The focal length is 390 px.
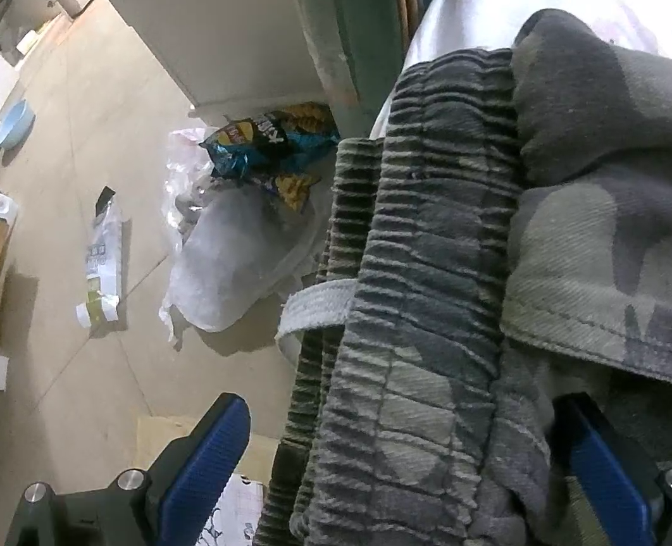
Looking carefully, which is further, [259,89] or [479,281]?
[259,89]

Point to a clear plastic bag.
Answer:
(235, 276)

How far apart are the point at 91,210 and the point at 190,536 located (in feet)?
3.213

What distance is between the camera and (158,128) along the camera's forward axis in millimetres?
846

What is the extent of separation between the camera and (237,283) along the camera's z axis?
570 millimetres

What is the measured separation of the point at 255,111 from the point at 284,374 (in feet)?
1.373

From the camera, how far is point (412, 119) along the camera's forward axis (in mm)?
98

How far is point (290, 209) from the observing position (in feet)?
1.849

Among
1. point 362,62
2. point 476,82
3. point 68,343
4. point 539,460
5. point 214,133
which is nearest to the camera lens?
point 539,460

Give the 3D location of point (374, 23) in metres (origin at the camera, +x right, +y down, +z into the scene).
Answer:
(0.013, -0.118, 0.155)

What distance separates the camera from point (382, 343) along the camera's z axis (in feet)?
0.267

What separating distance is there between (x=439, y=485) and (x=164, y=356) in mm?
675

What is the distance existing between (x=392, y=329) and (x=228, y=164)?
1.536ft

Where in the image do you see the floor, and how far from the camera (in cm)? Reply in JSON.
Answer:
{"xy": [83, 149], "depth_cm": 93.1}

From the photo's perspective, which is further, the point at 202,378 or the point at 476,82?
the point at 202,378

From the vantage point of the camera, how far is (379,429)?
75 mm

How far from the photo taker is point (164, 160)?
0.798m

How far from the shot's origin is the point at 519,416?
7.1cm

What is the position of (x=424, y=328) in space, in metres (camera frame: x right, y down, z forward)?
(0.019, 0.012, 0.080)
